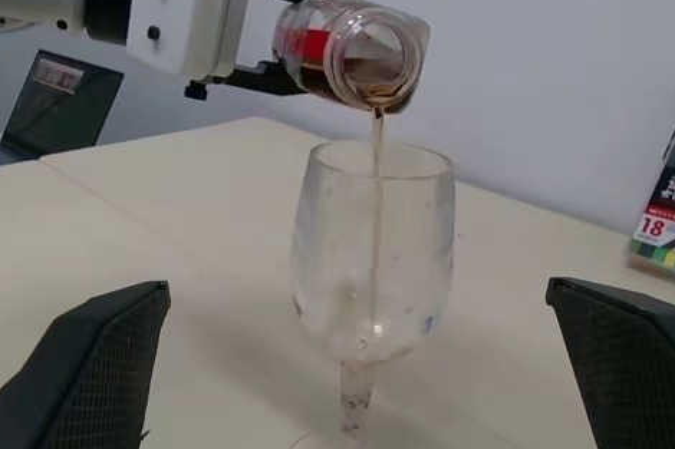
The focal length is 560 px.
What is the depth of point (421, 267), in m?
0.221
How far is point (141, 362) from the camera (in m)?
0.086
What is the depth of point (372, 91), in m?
0.225
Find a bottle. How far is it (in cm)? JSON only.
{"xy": [349, 50], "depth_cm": 21.9}
